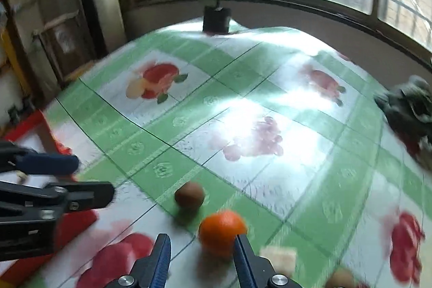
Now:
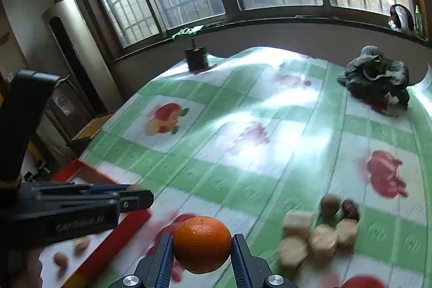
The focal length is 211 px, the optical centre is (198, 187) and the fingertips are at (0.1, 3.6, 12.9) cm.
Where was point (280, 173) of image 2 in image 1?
[287, 211]
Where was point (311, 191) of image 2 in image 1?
[320, 251]
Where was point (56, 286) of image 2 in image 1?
out of view
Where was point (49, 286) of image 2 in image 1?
out of view
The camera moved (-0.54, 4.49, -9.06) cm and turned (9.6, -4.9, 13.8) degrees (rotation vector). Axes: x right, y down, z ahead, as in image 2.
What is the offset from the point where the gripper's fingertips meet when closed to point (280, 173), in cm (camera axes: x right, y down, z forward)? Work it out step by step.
Same point in image 1: (287, 211)
Lens distortion: small
With the camera's turn undone = (287, 211) rotated by (-9.6, 4.9, -13.8) degrees = (319, 223)
Disparity in y = 223 − 173 = 50 px
Pixels from centre = 223 − 187 = 36 px
Depth = (focal length × move down − pixels from centre × move ahead) / disparity = (211 × 4.49 − 36 × (-9.06)) / 50 = (947.39 − (-326.16)) / 50 = 1273.55 / 50 = 25.5 cm
Right of the camera ≈ 10.4 cm
Down from the camera ≈ -1.8 cm
Offset = (right, down, depth) − fingertips = (10.4, -1.8, 25.5) − (0.1, 3.6, 12.9) = (10.3, -5.4, 12.6) cm
Between the fingers? no
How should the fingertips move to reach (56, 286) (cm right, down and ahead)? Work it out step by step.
Same point in image 1: out of view, so can't triangulate
Depth ≈ 22.2 cm
Right of the camera ≈ -19.9 cm
Down from the camera ≈ 13.8 cm
Offset = (right, down, depth) − fingertips = (-19.9, 13.8, 22.2) − (0.1, 3.6, 12.9) = (-20.0, 10.2, 9.3) cm
Between the fingers? no
